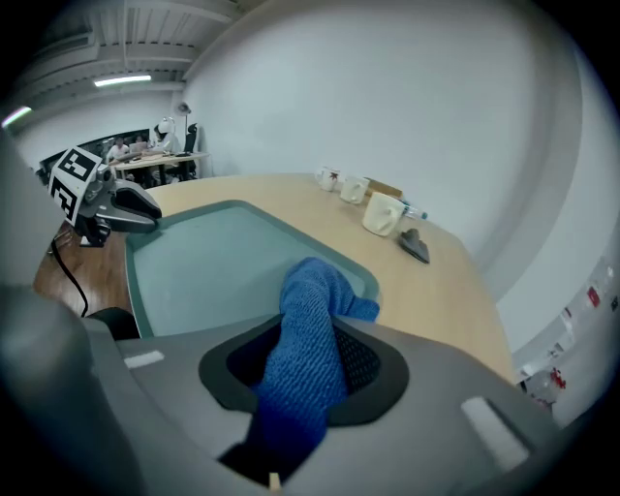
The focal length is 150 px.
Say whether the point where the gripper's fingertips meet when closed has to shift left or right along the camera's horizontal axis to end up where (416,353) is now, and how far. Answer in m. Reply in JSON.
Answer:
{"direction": "right", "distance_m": 0.055}

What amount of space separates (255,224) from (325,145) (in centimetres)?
88.8

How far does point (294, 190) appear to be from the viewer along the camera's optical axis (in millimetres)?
506

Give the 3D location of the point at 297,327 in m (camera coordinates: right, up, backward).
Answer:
(-0.006, -0.051, -0.081)

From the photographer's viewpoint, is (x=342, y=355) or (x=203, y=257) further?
(x=203, y=257)

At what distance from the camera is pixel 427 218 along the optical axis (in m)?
0.66

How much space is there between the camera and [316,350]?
6.9cm

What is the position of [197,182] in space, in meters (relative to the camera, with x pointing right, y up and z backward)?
(-0.370, 0.204, -0.403)

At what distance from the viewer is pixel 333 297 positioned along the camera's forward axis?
0.12m

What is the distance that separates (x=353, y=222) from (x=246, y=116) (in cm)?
173.7

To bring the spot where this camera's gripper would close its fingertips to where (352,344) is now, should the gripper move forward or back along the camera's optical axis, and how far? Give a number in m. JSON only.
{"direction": "back", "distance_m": 0.037}

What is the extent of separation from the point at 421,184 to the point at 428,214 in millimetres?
165

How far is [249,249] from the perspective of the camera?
206 millimetres

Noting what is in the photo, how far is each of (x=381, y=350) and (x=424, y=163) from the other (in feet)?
2.93

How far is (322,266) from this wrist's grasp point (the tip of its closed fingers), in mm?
47

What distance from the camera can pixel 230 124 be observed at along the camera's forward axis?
1.42 meters

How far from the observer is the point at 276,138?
42.94 inches

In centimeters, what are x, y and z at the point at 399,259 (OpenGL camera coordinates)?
(18.5, -3.2, -26.4)

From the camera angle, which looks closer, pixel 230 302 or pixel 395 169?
pixel 230 302

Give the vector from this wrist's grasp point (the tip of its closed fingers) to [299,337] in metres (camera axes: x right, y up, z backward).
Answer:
(0.003, -0.001, 0.031)

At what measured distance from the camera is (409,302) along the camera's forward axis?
17.6 cm

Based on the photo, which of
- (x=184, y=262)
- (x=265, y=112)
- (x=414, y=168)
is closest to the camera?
(x=184, y=262)

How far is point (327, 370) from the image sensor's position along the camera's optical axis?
6.2 cm

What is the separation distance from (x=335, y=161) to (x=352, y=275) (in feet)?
2.93

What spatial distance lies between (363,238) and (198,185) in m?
0.51

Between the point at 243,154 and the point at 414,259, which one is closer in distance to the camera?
the point at 414,259

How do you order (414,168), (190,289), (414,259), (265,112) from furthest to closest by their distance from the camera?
(265,112) > (414,168) > (414,259) > (190,289)
